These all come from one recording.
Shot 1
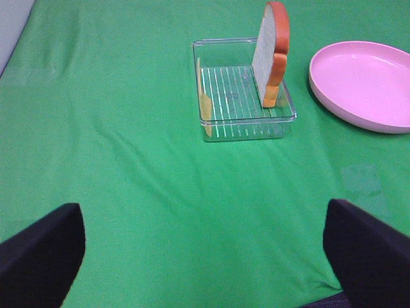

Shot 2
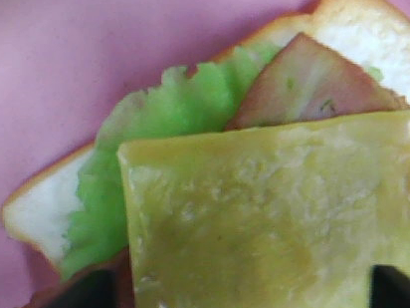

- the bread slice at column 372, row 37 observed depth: 0.150 m.
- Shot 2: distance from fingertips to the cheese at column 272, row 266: 0.016 m.
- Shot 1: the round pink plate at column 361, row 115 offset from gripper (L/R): Right: 0.249 m.
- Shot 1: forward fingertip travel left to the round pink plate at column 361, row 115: 0.367 m.
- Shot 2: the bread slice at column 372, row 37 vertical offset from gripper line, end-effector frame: Up: 0.058 m.
